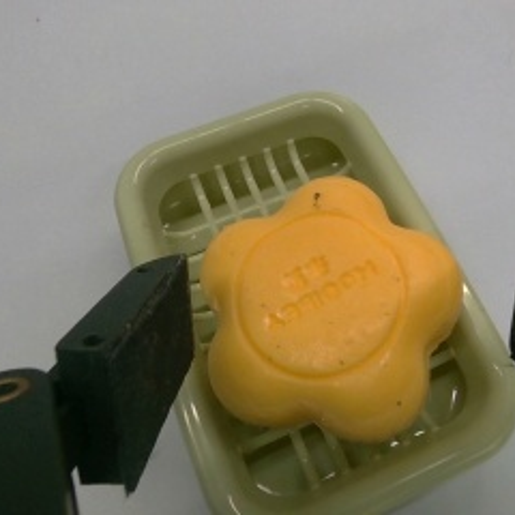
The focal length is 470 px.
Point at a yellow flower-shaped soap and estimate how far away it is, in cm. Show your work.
Pixel: (331, 286)
Opposite edges: (203, 285), (451, 325)
Size in pixels = sqrt((451 - 203)^2 + (325 - 285)^2) = 251 px
Actual size ≈ 5.9 cm
Depth = focal length * actual size / size in pixels = 470 * 5.9 / 251 = 11.0 cm
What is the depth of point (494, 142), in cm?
18.5
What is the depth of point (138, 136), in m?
0.19
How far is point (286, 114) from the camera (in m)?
0.15
